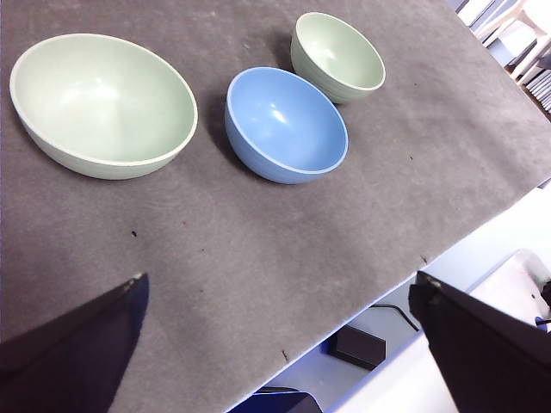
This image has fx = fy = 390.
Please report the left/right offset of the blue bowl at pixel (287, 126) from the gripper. 6 mm to the right.
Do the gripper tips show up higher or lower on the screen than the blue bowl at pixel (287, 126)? Lower.
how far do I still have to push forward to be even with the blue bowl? 354 mm.
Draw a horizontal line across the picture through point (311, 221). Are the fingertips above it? No.
